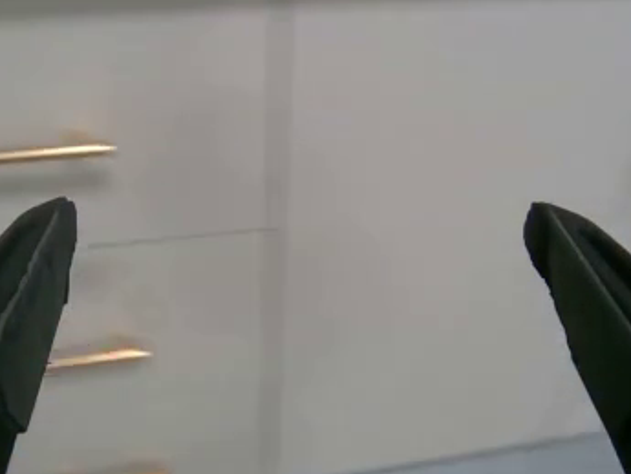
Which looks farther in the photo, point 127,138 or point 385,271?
point 385,271

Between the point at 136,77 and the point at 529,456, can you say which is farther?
the point at 529,456

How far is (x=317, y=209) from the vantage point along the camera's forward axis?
0.60 m

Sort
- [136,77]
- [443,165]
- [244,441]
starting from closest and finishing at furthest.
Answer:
1. [136,77]
2. [443,165]
3. [244,441]

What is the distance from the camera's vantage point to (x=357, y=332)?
732 mm

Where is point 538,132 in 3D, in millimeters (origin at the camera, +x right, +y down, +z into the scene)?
(220, -105, 616)

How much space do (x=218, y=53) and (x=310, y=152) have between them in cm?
13.1

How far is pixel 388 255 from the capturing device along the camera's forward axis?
26.23 inches

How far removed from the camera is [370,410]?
86.1cm

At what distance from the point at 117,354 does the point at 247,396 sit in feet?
0.65

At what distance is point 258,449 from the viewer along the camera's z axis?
0.84m

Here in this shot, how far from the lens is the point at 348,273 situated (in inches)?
26.16

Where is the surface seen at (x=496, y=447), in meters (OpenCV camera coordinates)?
(0.303, 0.356, 1.041)

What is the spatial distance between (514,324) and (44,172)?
62.4 centimetres

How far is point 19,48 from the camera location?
1.344 ft

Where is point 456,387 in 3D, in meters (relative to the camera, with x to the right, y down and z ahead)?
(0.200, 0.217, 0.886)

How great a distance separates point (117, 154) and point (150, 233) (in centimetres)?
9.0

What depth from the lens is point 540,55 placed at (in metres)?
0.55

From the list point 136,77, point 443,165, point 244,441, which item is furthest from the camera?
point 244,441

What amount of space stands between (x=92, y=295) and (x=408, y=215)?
334 millimetres

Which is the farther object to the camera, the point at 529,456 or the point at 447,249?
the point at 529,456

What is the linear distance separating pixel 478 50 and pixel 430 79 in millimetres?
47

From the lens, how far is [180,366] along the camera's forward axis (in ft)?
2.23
